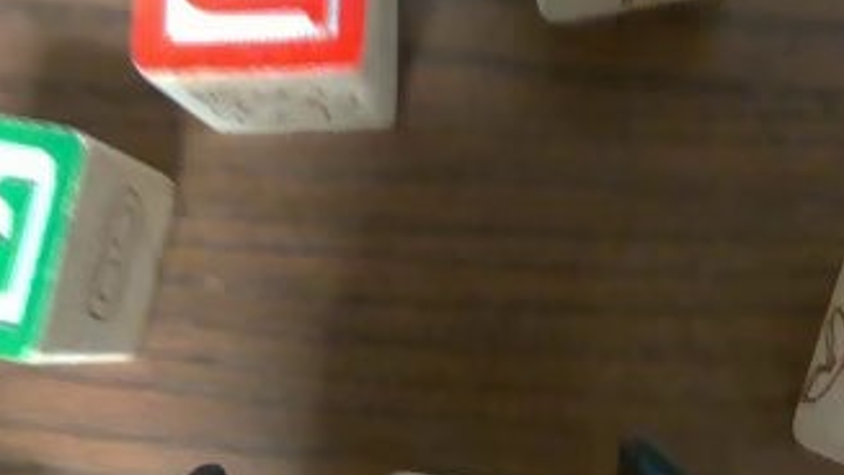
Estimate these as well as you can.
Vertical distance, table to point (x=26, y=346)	30 millimeters.
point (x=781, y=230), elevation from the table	0 millimeters.
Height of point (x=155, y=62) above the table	30 millimeters.
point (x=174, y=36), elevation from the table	30 millimeters.
